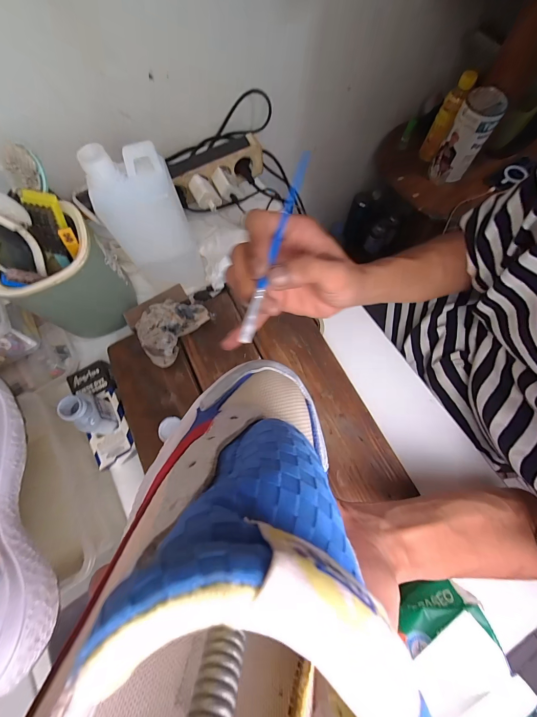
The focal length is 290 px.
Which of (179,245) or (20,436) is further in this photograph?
(179,245)

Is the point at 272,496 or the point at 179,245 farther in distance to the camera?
the point at 179,245

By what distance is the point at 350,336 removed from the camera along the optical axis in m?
0.453

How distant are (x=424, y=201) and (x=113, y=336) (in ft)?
2.632

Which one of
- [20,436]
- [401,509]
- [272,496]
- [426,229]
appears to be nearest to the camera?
[272,496]

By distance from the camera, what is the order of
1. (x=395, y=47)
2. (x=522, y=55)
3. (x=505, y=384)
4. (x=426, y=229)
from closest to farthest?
(x=505, y=384)
(x=522, y=55)
(x=395, y=47)
(x=426, y=229)

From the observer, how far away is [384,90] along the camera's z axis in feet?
2.502

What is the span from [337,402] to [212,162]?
45.5cm

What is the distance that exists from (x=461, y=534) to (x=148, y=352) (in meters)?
0.384

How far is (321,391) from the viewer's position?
373 mm

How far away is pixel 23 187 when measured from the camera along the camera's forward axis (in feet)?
1.071

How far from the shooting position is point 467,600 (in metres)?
0.266

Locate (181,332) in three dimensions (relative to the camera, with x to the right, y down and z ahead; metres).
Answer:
(-0.122, -0.036, 0.402)

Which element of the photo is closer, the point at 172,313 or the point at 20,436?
the point at 20,436

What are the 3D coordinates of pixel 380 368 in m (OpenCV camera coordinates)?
(0.173, 0.015, 0.445)

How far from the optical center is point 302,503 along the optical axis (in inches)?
3.04

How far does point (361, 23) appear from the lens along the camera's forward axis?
23.65 inches

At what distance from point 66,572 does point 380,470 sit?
384mm

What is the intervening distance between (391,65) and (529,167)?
442 millimetres

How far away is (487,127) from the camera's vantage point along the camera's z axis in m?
0.618

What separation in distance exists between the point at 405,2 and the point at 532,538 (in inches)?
37.17

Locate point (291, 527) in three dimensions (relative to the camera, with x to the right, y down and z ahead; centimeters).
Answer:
(0.6, 4.1, 7.0)

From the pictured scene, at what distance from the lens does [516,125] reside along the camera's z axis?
727 millimetres
